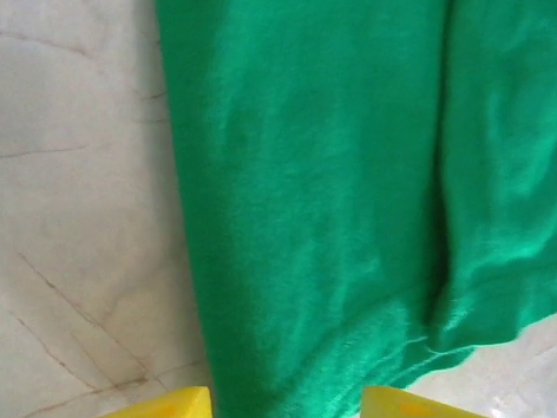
**Could you check which is nearer to the camera, the surface at <154, 31> or the green t-shirt located at <384, 128>?**
the surface at <154, 31>

**Depth estimate for the surface at <325, 246>, please.**
11.6 cm

**Which is farther out, the surface at <307, 262> or the surface at <352, 411>?**
the surface at <352, 411>

**hey which is further back, the surface at <256, 359> or the surface at <453, 139>**
the surface at <453, 139>

